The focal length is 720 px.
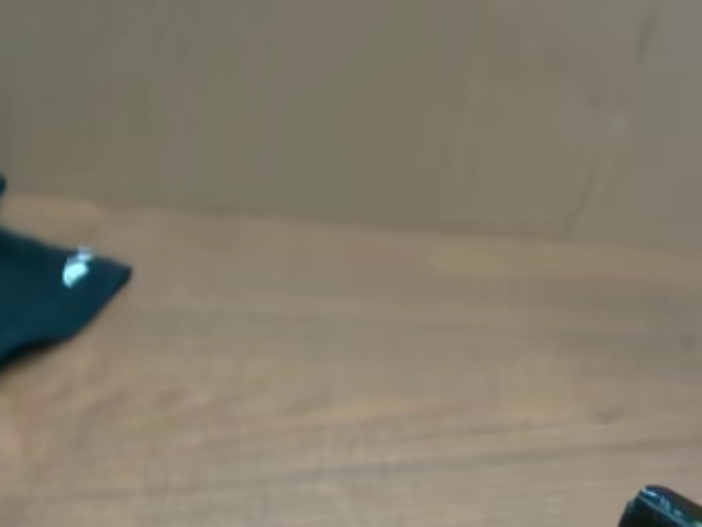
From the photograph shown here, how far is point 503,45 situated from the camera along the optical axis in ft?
1.950

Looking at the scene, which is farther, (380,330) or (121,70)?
(121,70)

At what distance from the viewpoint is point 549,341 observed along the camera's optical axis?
1.736 ft

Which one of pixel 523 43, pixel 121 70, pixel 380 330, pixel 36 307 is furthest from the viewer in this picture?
pixel 523 43

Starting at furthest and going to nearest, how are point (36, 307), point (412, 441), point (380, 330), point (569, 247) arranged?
1. point (569, 247)
2. point (380, 330)
3. point (36, 307)
4. point (412, 441)

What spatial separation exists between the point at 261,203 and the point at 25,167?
199mm

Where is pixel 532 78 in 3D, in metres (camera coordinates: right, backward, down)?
(0.149, -0.614, -0.153)

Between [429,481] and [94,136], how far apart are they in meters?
0.381

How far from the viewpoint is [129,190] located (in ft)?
1.968

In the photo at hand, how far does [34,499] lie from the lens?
12.37 inches

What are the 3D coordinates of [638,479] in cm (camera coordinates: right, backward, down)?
(15.7, -41.2, 11.8)

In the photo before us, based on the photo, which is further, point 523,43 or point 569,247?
point 569,247

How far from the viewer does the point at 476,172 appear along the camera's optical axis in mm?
650

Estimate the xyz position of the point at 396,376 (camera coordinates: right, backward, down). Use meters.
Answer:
(0.027, -0.454, 0.070)

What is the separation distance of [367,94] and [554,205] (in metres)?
0.212

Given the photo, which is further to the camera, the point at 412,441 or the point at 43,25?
the point at 43,25

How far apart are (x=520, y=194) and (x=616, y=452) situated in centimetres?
29.5

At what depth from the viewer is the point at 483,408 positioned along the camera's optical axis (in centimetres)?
44.2

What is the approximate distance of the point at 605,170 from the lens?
2.208 feet

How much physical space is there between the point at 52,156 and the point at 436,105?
32.1 cm

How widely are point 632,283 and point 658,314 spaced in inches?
2.13

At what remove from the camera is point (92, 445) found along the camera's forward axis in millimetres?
351

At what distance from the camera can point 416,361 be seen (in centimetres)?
47.3
